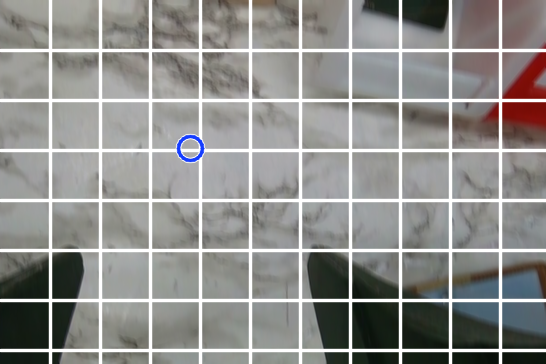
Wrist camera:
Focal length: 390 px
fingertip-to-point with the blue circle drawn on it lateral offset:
left by 0.01 metres
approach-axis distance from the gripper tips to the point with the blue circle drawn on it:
0.14 metres
